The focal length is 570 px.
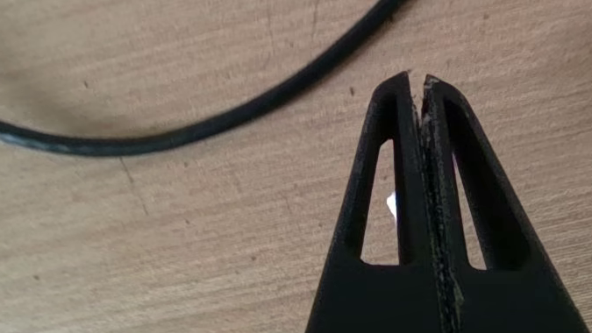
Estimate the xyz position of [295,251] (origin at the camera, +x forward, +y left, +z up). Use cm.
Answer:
(14.8, 0.0, -2.1)

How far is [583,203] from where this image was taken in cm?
13.1

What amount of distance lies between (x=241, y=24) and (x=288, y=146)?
40 millimetres

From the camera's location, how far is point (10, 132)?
17.1 cm

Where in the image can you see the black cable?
(331,60)

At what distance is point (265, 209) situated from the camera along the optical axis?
151 mm

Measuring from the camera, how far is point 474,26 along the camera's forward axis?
13.6 cm

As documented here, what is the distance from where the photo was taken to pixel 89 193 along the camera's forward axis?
0.165m

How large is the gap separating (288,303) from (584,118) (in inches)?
3.38

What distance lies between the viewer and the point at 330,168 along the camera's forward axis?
0.147 meters

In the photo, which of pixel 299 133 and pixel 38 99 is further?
pixel 38 99

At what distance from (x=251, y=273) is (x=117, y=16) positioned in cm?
8.8

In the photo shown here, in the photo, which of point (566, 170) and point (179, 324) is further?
point (179, 324)

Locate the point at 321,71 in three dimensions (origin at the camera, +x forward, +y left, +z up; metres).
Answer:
(0.149, -0.007, 0.025)

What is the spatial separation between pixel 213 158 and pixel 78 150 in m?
0.039

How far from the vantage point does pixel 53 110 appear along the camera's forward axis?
17.8 cm

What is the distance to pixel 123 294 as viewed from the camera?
160 millimetres

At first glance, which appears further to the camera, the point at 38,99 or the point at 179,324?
the point at 38,99
